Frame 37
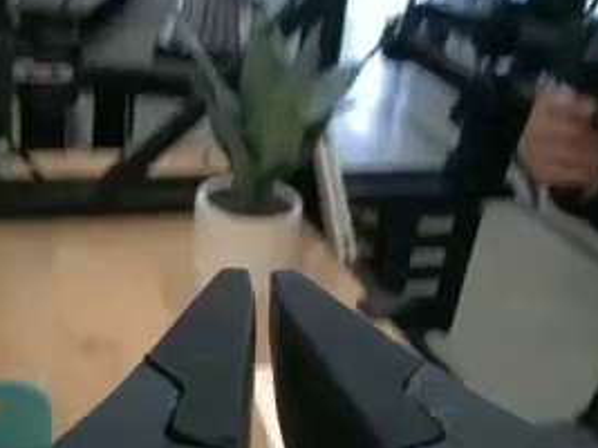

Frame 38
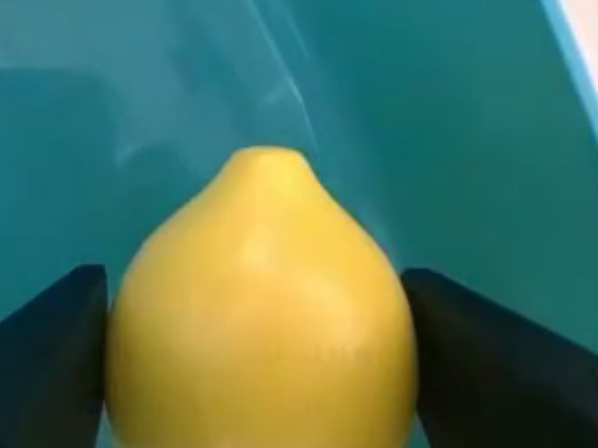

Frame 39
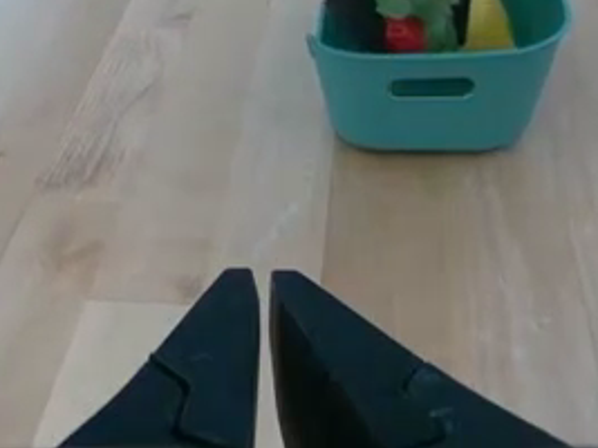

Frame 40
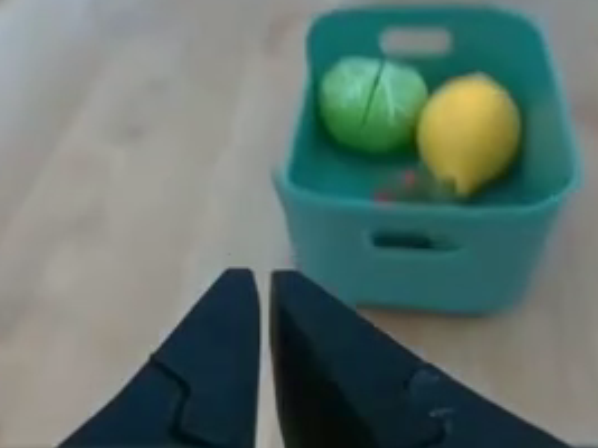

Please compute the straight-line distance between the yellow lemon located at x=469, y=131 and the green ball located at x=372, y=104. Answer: 1.8 inches
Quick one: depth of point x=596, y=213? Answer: 12.9 inches
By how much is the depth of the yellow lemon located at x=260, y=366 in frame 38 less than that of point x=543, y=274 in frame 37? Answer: 105.1 inches
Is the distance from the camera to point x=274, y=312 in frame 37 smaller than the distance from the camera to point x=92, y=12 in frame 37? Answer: Yes
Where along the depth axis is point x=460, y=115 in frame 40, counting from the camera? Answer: 12.4 inches
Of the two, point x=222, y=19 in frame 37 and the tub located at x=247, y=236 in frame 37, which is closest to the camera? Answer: The tub located at x=247, y=236 in frame 37
